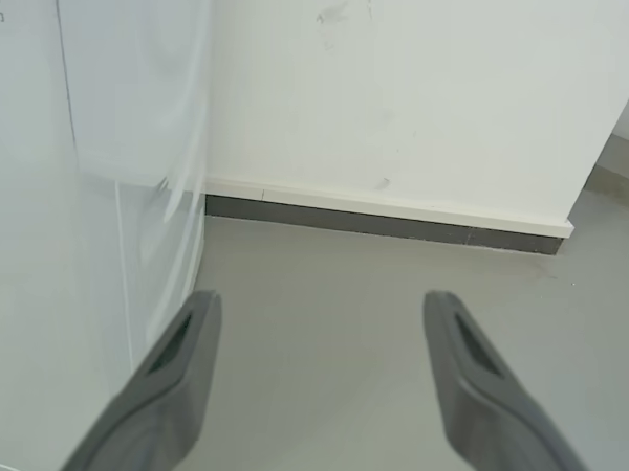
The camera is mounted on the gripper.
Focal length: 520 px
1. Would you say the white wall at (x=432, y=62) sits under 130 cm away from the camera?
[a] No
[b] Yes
b
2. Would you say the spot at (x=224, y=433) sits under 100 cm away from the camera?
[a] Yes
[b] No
a
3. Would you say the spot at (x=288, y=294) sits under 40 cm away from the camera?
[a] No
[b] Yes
a
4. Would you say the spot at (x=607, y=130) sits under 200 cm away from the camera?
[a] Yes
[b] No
a
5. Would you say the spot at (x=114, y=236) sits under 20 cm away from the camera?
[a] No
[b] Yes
a
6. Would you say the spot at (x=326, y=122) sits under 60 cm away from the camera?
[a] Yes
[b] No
b
